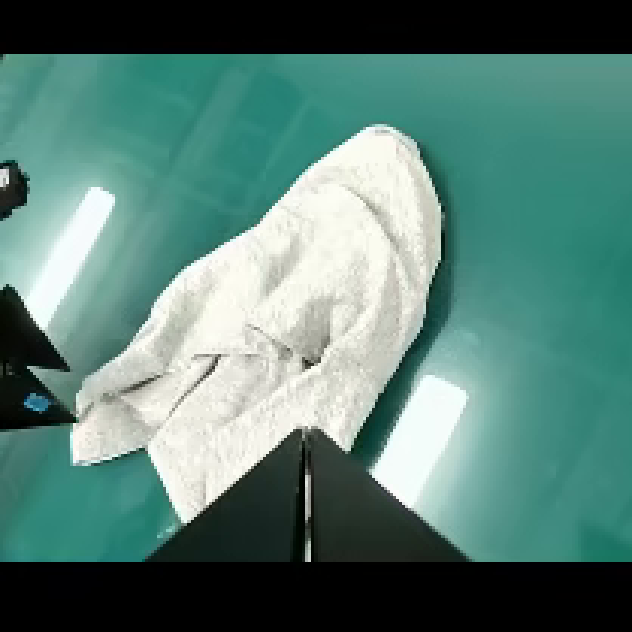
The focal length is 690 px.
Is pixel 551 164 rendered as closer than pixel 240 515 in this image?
No

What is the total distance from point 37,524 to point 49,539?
20 millimetres

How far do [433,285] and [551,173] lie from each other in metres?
0.116

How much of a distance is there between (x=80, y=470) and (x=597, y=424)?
423mm

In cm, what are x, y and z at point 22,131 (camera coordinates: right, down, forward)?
(-33.6, -21.2, 78.5)

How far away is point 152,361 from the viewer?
58.7cm

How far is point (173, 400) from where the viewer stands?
566mm

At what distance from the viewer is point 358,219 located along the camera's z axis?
529mm

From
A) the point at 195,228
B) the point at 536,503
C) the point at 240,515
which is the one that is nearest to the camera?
the point at 240,515

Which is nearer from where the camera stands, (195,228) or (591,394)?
(591,394)

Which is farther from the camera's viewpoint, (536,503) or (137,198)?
(137,198)

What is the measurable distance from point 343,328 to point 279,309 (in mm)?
49

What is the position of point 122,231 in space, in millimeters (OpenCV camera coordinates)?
(-191, -84, 678)

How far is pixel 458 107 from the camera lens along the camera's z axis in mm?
573

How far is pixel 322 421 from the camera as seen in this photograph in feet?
1.612

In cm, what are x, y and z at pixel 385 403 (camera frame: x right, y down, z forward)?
(5.1, 6.5, 51.6)

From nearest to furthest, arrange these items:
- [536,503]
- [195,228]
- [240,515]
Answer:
[240,515] < [536,503] < [195,228]

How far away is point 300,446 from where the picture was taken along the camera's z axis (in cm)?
15.4

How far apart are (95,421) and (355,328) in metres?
0.261

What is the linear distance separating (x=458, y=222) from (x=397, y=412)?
153 mm

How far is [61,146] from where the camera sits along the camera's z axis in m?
0.751

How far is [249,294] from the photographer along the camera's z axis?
54.8 cm

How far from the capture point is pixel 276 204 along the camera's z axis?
58.9 cm
